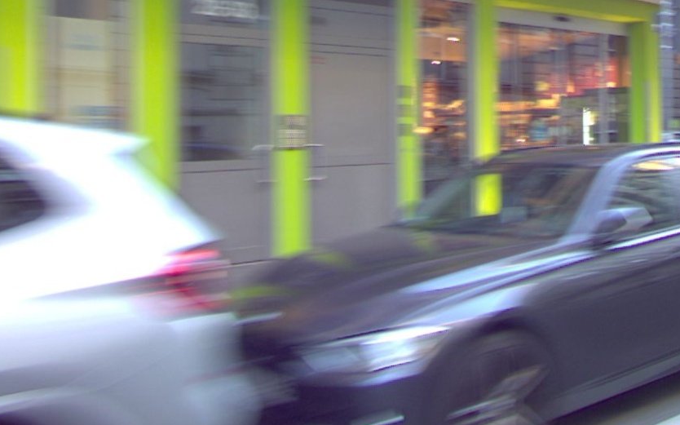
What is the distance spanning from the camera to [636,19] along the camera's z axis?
1243 cm

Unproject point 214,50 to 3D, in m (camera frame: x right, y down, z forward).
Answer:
(-1.51, -1.87, 9.73)

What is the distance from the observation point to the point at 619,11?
1178cm

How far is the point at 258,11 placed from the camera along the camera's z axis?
8.88 meters

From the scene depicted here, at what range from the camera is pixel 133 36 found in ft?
24.7

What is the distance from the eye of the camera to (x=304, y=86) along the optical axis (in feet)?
28.3

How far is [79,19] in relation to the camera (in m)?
7.28

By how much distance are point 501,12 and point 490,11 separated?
2.13ft

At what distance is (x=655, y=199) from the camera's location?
16.1ft

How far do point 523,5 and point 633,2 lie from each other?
2.28 m

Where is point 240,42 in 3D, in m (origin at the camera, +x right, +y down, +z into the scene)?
(-1.00, -1.66, 8.18)

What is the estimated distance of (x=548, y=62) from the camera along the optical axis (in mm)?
18088

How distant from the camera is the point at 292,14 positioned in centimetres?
846

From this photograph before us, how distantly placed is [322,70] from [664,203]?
15.8ft

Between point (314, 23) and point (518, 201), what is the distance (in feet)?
12.2

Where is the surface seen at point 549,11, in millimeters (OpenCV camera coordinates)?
(3030, -2784, 11253)

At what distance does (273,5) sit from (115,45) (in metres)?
1.61
